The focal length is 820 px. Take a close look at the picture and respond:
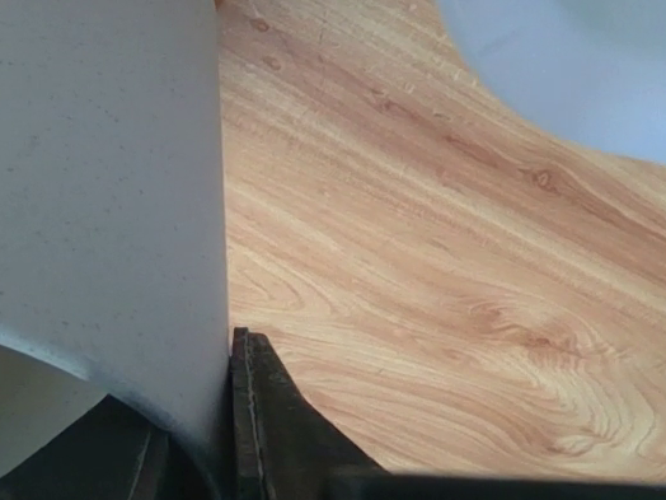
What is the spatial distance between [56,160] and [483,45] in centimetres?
5.9

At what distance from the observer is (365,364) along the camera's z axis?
30.9 cm

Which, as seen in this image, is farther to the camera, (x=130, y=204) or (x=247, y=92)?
(x=247, y=92)

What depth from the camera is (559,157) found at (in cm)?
25.3

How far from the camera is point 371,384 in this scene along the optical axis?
31.7 centimetres

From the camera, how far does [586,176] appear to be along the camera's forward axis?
0.259 metres

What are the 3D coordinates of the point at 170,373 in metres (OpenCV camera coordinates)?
(-0.020, 0.015, 0.098)

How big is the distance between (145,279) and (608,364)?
24.5 centimetres

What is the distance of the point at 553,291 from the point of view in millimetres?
289

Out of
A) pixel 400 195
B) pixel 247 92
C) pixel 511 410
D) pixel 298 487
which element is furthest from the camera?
pixel 511 410

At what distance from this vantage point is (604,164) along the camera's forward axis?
0.256 meters

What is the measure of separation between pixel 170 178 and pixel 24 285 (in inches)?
1.54

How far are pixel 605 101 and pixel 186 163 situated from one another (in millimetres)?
62

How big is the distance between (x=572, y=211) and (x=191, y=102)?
6.14 inches

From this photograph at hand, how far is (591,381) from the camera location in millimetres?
318

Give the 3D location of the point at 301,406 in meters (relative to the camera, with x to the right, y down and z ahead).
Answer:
(-0.004, 0.020, 0.103)

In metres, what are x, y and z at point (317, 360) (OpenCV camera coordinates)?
(-0.007, 0.041, 0.307)

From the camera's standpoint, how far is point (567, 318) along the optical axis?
29.7 centimetres

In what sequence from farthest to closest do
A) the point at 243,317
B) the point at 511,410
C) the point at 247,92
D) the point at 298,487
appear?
the point at 511,410 > the point at 243,317 > the point at 247,92 > the point at 298,487

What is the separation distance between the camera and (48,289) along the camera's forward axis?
0.296 ft

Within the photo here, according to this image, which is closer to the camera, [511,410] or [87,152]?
[87,152]

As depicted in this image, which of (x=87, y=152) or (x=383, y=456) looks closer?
(x=87, y=152)
